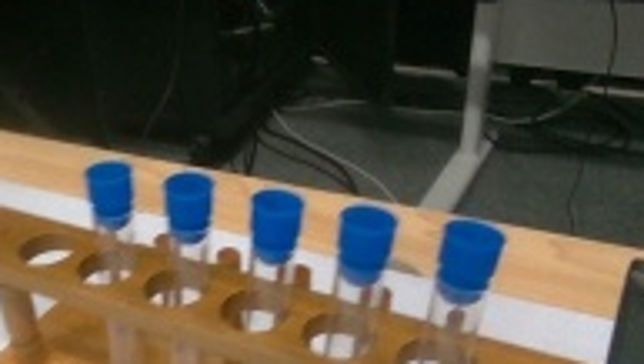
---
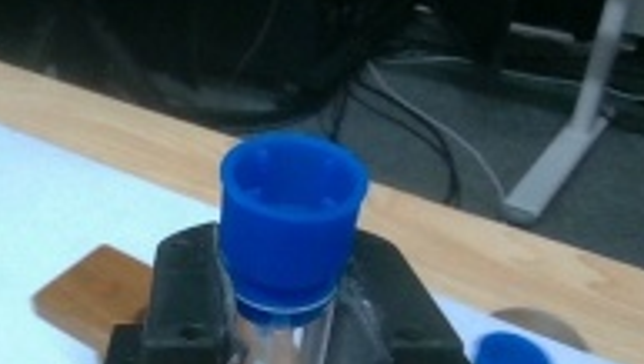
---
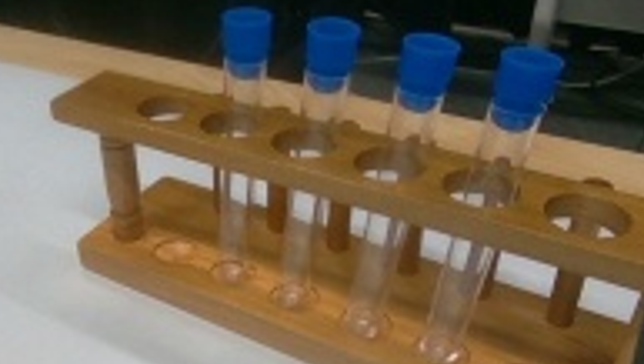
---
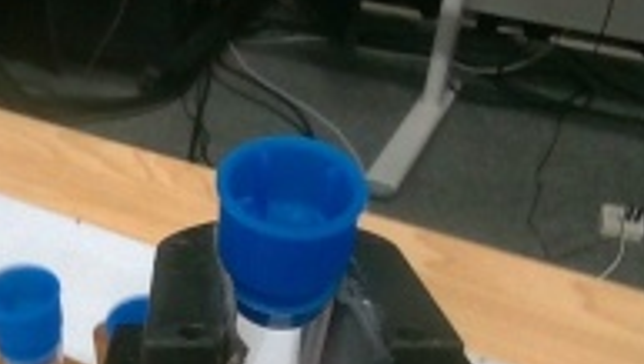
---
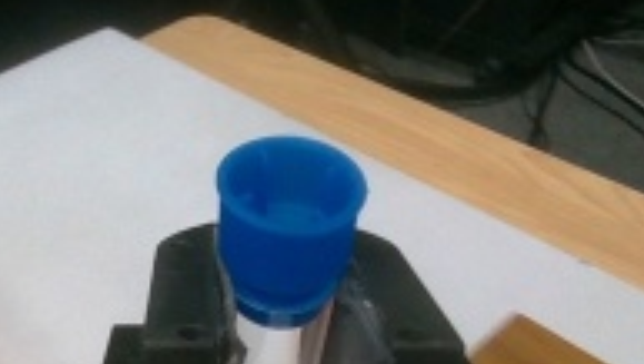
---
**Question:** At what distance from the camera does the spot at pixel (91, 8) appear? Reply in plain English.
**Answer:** 1.3 m or so.

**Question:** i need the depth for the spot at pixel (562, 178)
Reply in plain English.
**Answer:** That's 0.5 m.

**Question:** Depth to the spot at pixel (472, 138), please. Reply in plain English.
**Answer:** Its depth is about 0.5 m.

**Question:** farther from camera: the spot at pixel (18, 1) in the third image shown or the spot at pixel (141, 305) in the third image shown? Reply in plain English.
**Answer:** The spot at pixel (18, 1) in the third image shown, it's more distant.

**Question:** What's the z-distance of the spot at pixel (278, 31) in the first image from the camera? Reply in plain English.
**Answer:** Looks like 2.1 m.

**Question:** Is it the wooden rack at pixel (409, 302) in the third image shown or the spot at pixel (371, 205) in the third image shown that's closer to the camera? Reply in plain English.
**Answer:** The spot at pixel (371, 205) in the third image shown sits closer.

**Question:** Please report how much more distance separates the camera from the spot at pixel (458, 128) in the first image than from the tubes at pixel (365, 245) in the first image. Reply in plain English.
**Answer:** Something like 1.8 m.

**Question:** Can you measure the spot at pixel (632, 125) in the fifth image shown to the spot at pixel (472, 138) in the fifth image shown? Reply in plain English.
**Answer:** That's roughly 1.3 m.

